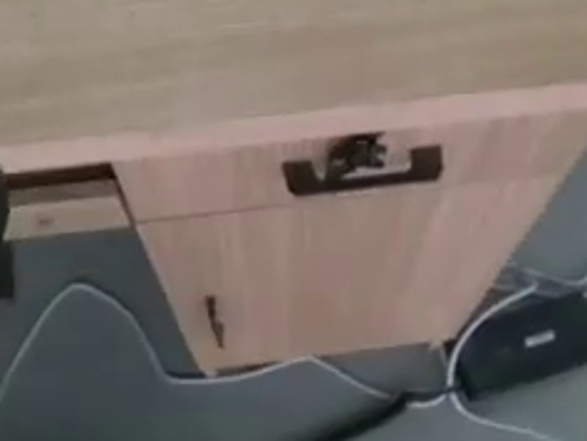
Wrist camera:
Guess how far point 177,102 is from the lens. 464 mm
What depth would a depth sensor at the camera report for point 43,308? 1156 mm
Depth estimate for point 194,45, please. 479 mm
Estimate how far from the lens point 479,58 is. 481 mm
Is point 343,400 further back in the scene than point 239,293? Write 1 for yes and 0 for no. 1
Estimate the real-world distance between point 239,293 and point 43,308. 481 mm
